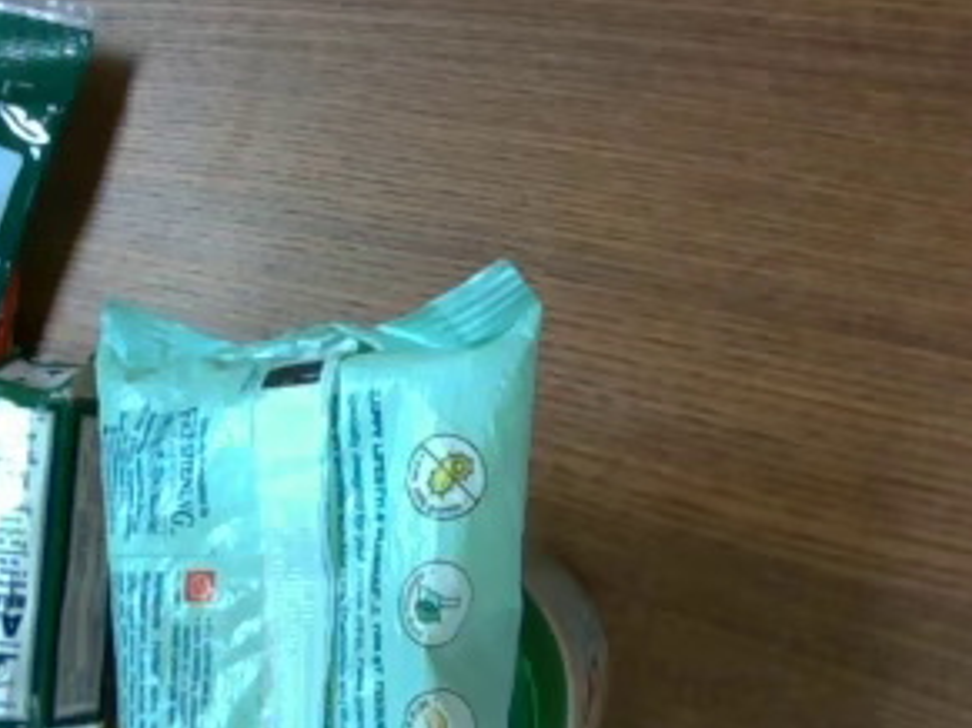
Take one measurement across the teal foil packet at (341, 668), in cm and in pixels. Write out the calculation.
Physical span ≈ 6.7 cm
Opposite edges: (122, 670), (523, 667)
Span in pixels = √((523 - 122)² + (670 - 667)²) = 401 px
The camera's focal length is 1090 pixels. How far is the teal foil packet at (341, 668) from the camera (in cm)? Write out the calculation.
Distance from the camera = focal length · physical span / span in pixels = 1090 · 6.7 / 401 = 18.2 cm
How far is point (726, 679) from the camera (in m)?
0.247
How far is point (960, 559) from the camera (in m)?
0.230
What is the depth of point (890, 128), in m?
0.236
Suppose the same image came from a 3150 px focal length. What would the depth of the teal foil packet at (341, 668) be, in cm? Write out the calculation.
Distance from the camera = focal length · physical span / span in pixels = 3150 · 6.7 / 401 = 52.6 cm
